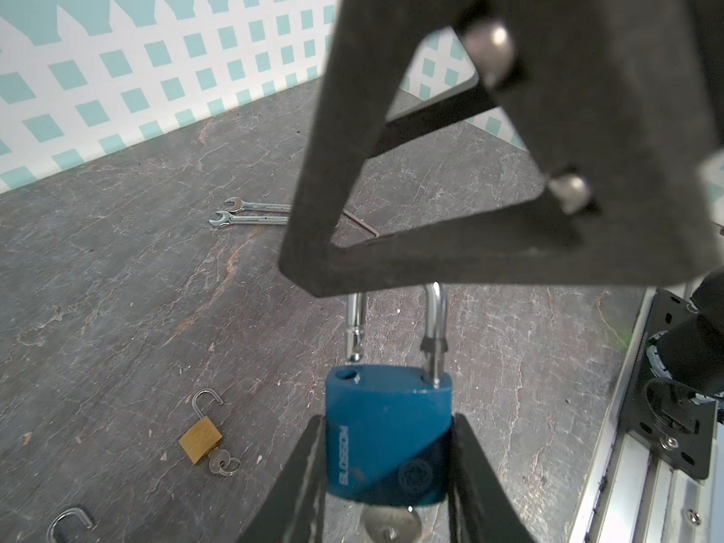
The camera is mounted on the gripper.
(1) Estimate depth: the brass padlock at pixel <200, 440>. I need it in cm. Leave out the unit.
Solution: 26.2
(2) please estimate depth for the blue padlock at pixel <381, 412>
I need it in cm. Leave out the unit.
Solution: 8.6
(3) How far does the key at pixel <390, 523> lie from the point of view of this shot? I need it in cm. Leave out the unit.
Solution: 9.4
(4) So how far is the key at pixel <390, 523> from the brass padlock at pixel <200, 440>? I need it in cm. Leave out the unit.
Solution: 22.5
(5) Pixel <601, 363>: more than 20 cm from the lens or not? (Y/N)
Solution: Y
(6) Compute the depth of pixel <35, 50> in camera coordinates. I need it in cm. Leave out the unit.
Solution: 41.4
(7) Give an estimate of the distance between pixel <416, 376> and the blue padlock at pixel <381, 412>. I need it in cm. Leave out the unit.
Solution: 1.5
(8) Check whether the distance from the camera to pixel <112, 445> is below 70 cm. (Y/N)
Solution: Y
